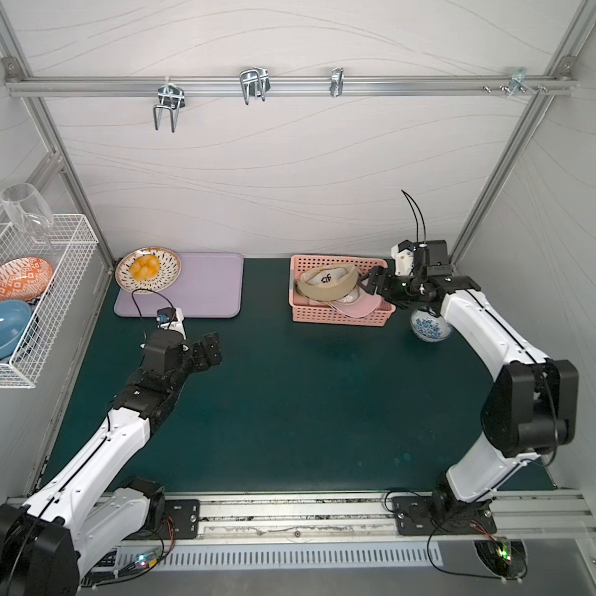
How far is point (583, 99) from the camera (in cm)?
78.5
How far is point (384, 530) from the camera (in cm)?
74.3
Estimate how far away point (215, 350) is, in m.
0.75
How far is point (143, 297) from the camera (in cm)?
112.0
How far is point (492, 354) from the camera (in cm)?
52.8
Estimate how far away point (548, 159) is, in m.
0.87
